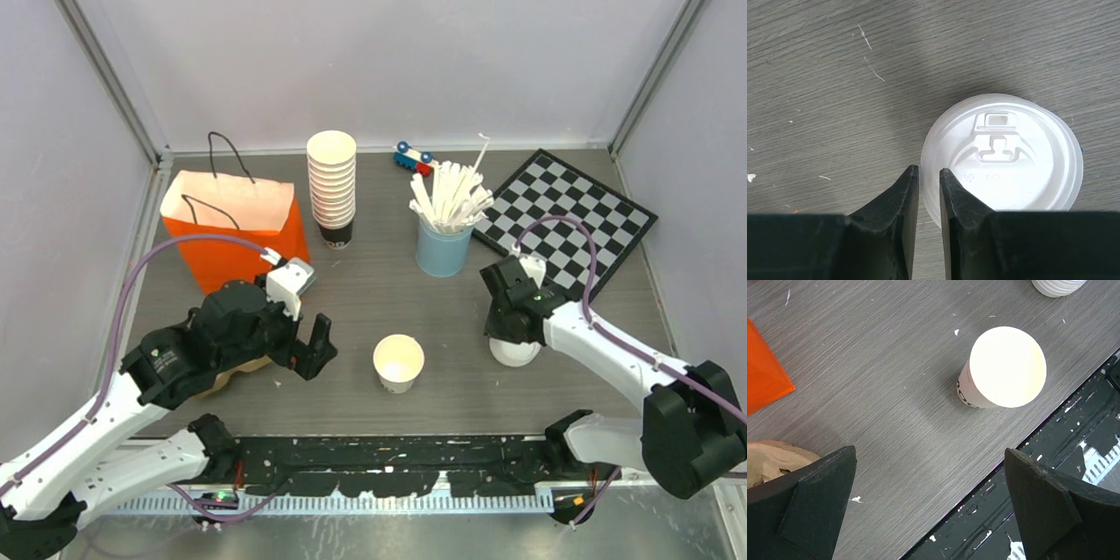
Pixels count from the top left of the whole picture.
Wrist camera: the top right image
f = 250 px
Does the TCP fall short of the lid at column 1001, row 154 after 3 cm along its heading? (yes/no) no
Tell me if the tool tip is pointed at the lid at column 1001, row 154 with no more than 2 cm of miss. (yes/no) no
